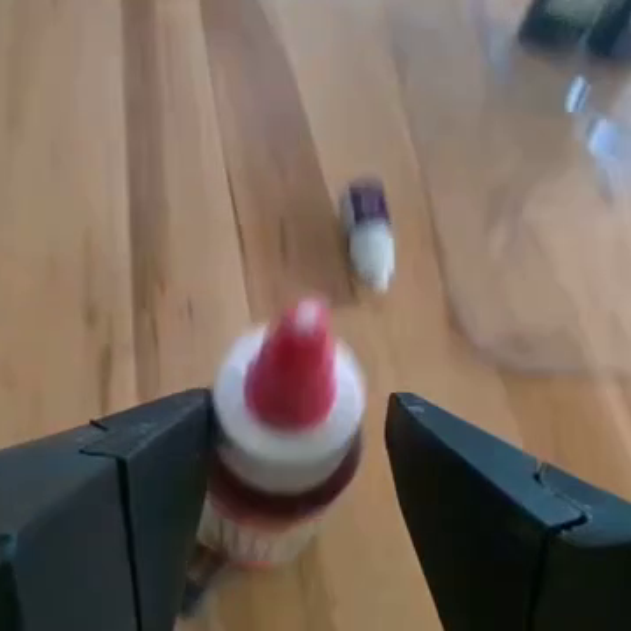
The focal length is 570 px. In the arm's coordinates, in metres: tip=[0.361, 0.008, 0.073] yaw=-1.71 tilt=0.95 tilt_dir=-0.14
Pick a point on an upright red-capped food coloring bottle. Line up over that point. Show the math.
Upright red-capped food coloring bottle: pixel (286, 412)
Spot straight below the gripper: (307, 414)
Error right in the image ≈ -0.005 m
Error up in the image ≈ -0.007 m
Image right, in the arm's axes = (cos(yaw), sin(yaw)) = (cos(-1.71), sin(-1.71)) = (-0.139, -0.990)
Image up, in the arm's axes = (-sin(yaw), cos(yaw)) = (0.990, -0.139)
Move = error right × image right + error up × image up = -0.005 × (-0.139, -0.990) + (-0.007) × (0.990, -0.139) = (-0.006, 0.006) m
New position = tip + move = (0.361, 0.008) + (-0.006, 0.006) = (0.355, 0.014) m
Distance to move = √((-0.006)² + 0.006²) = 0.008 m
Lined up before the move (within 0.02 m)? 0.008 < 0.02, so yes
